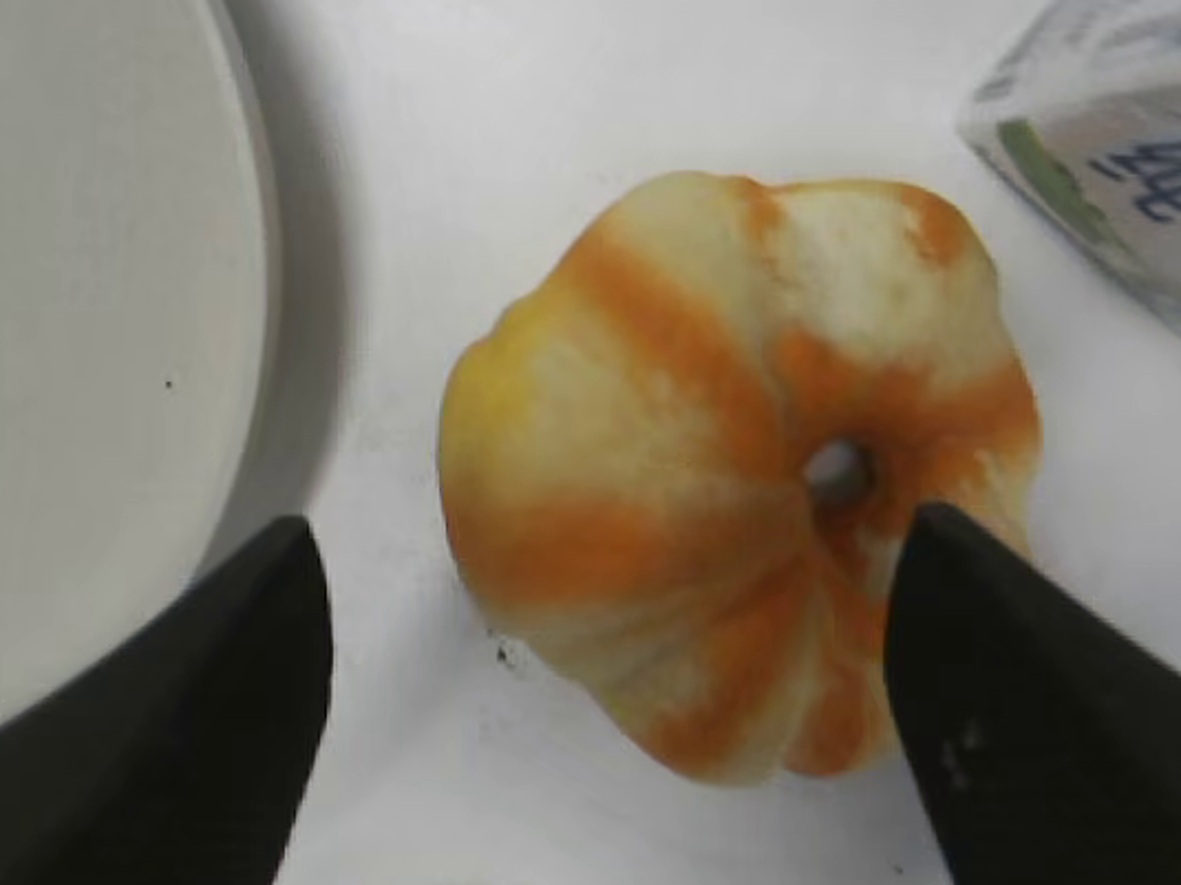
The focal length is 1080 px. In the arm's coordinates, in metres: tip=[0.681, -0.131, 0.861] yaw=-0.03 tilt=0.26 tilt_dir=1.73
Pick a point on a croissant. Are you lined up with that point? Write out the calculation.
Croissant: at (731, 466)
Where the gripper would land: (620, 538)
Gap right in the image ≈ 0.015 m
Gap up in the image ≈ 0.009 m
Image right, in the arm's axes = (cos(yaw), sin(yaw)) = (cos(-0.03), sin(-0.03)) = (1.000, -0.030)
Image up, in the arm's axes = (-sin(yaw), cos(yaw)) = (0.030, 1.000)
Move = gap right × image right + gap up × image up = 0.015 × (1.000, -0.030) + 0.009 × (0.030, 1.000) = (0.015, 0.009) m
Target = tip + move = (0.681, -0.131) + (0.015, 0.009) = (0.696, -0.122) m
Length of the move = √(0.015² + 0.009²) = 0.017 m
Lined up (within 0.02 m)? 0.017 < 0.02, so yes
